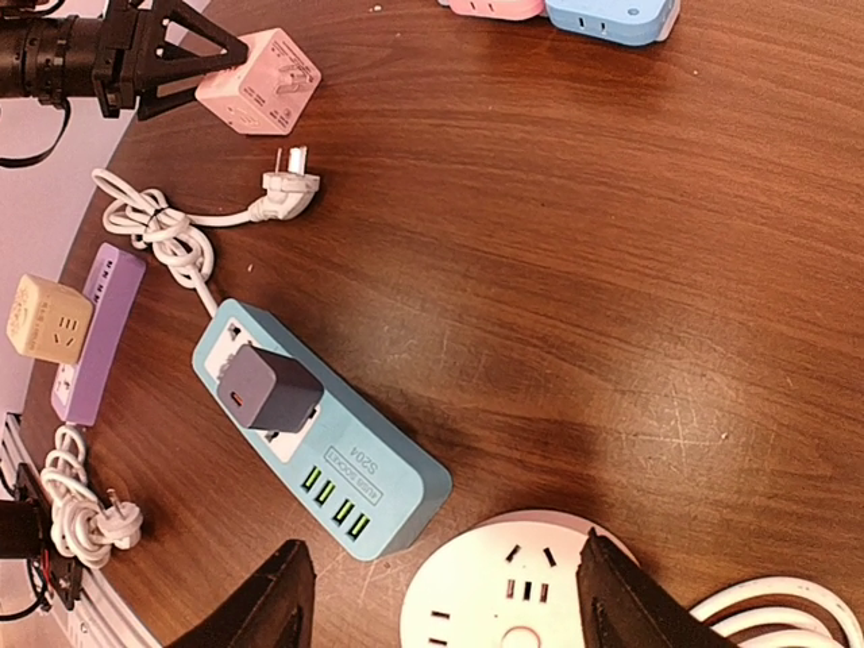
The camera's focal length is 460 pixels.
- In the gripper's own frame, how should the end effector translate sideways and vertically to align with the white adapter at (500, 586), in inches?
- 0.8 inches to the right / 2.5 inches down
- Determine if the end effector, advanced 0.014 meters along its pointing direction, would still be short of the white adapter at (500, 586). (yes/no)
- yes
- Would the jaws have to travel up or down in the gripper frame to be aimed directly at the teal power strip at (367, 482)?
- down
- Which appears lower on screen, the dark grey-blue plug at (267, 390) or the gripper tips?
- the gripper tips
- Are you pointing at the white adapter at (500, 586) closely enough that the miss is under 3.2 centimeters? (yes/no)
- no
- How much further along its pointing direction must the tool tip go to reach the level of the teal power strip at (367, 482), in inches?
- 3.0 inches
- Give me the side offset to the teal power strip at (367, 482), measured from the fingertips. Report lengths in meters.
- 0.031 meters to the left
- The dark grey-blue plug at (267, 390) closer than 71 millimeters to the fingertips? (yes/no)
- no
